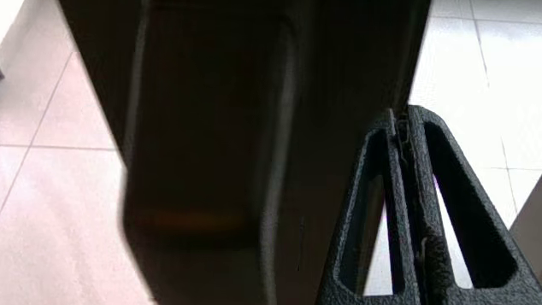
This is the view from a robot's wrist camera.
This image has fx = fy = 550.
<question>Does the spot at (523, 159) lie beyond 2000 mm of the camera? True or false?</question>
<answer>false</answer>
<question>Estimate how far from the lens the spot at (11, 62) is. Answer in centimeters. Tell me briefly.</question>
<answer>The distance between the lens and the spot at (11, 62) is 158 cm.</answer>
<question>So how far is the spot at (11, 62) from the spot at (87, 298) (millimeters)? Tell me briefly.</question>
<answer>From the spot at (11, 62) to the spot at (87, 298) it is 728 mm.</answer>
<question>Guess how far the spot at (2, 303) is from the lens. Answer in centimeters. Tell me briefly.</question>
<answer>Seen from the camera, the spot at (2, 303) lies at a depth of 122 cm.</answer>
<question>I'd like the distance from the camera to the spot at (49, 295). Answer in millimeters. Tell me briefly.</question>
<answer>In camera coordinates, the spot at (49, 295) has a depth of 1231 mm.</answer>
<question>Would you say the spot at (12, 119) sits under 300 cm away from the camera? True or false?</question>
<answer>true</answer>
